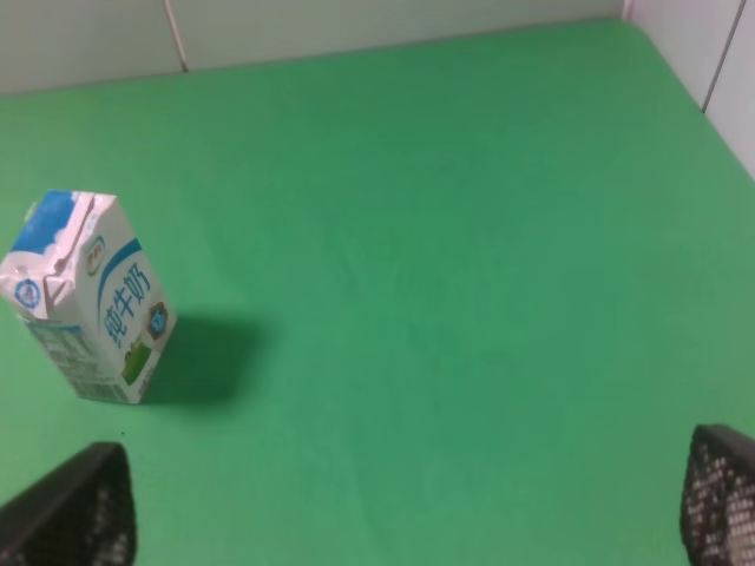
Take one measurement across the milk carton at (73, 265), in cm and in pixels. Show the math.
Physical span ~ 11.6 cm
Endpoints: (29, 209), (154, 369)
Span in the image = sqrt((154 - 29)**2 + (369 - 209)**2) = 203 px
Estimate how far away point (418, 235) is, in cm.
50.3
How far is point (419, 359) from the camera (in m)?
0.434
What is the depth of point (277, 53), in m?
0.642
